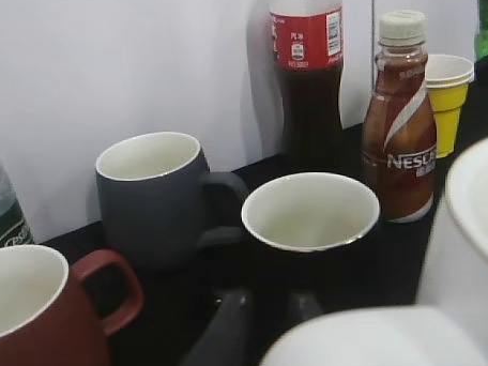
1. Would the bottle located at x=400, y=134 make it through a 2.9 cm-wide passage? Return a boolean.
False
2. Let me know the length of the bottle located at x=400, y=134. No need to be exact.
Around 16 cm
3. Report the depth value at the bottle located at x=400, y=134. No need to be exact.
Around 38 cm
